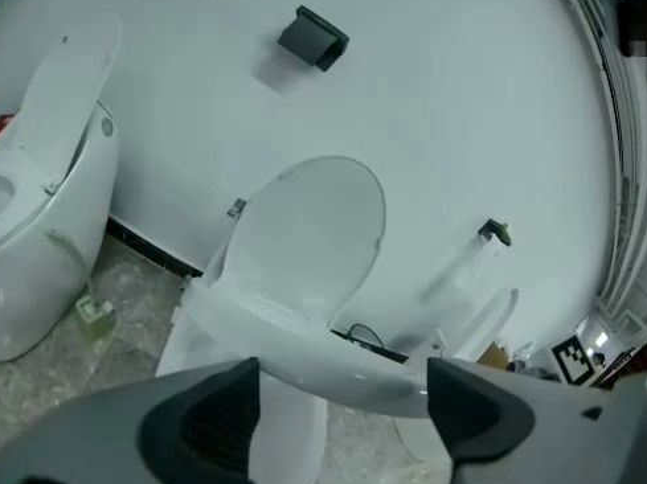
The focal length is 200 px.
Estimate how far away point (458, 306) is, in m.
1.203
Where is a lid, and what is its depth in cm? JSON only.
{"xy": [306, 242], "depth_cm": 47.3}
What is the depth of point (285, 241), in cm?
45.6
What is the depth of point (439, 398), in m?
0.076
